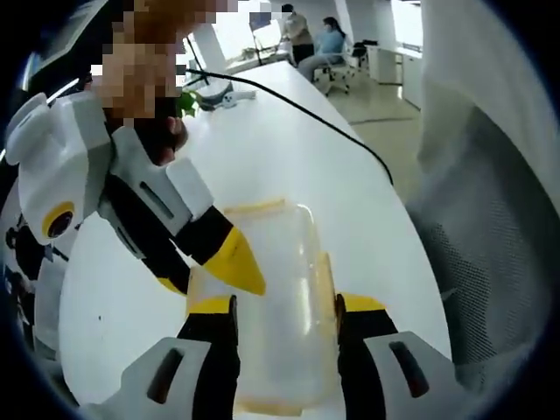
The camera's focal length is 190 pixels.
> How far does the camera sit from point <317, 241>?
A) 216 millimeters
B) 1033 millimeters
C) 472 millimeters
A) 216 millimeters
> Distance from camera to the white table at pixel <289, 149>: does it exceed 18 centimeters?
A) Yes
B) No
A) Yes
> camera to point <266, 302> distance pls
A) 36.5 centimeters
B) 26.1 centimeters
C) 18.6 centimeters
C) 18.6 centimeters
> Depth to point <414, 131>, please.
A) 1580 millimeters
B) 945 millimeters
A) 1580 millimeters
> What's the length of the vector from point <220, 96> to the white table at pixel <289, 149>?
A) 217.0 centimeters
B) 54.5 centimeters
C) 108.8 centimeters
B) 54.5 centimeters
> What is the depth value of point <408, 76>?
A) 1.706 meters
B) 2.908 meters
A) 1.706 meters
